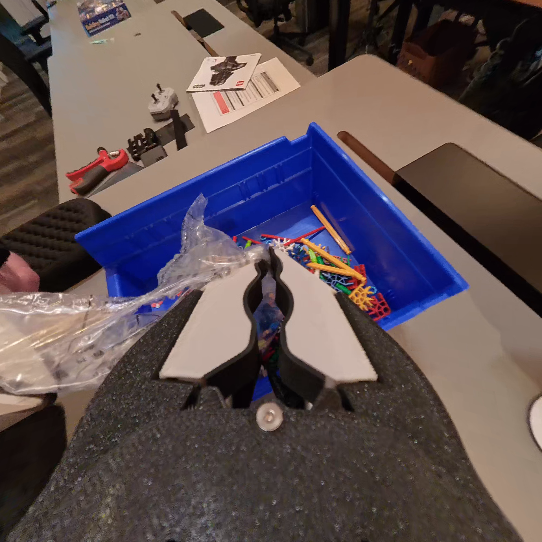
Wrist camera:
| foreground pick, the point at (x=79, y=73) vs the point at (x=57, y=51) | the point at (x=79, y=73) |
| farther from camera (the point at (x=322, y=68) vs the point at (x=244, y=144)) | the point at (x=322, y=68) |
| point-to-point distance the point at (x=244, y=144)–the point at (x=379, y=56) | 222 cm |
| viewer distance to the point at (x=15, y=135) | 255 cm |
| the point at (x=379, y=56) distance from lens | 180 cm |
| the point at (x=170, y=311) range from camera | 8 cm |
